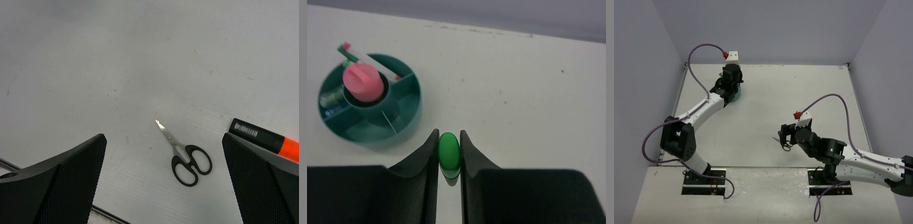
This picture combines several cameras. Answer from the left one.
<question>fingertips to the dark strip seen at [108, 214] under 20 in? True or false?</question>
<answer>True</answer>
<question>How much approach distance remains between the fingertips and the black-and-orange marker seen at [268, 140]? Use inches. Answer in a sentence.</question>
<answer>Projected onto the approach axis, the distance from the fingertips to the black-and-orange marker seen at [268, 140] comes to 2.5 in.</answer>
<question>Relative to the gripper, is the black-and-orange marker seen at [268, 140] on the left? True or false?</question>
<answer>False</answer>
